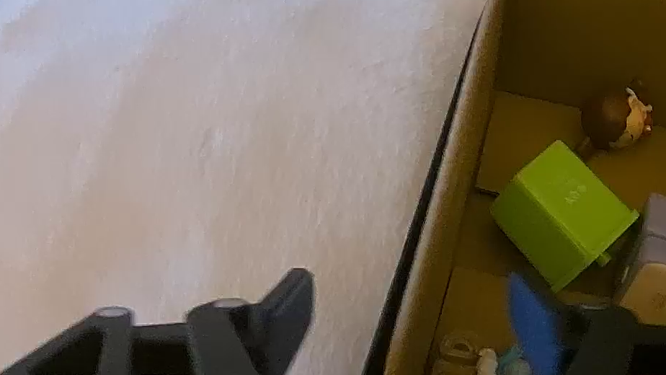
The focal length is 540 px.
> Tell me the distance from the viewpoint to the green block.
A. 3.8 inches
B. 8.0 inches
B. 8.0 inches
> Could you tell me whether the green block would fit into a gap 0.8 inches wide?
A. No
B. Yes
A. No
